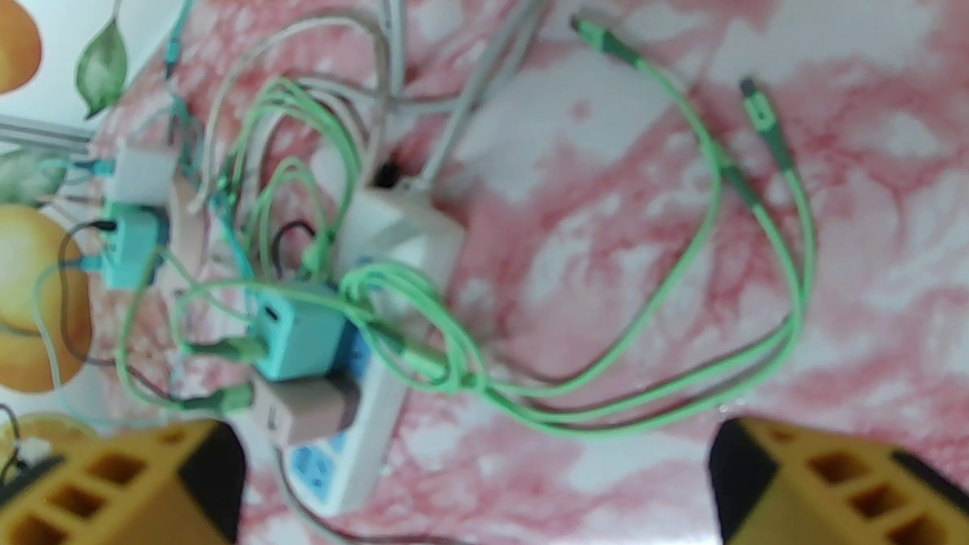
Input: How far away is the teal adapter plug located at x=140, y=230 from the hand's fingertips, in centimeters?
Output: 37.1 centimeters
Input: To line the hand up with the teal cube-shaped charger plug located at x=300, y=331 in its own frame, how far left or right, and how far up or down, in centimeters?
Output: left 7.7 centimeters / down 6.6 centimeters
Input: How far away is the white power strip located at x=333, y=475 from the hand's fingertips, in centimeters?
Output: 20.6 centimeters
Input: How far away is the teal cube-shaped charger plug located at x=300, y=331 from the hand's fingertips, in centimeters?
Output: 15.1 centimeters
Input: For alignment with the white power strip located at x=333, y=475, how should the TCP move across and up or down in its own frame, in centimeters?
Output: left 7.8 centimeters / down 16.1 centimeters
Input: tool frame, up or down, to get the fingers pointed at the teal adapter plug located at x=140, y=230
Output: down
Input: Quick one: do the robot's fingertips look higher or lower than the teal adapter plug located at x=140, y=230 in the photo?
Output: lower
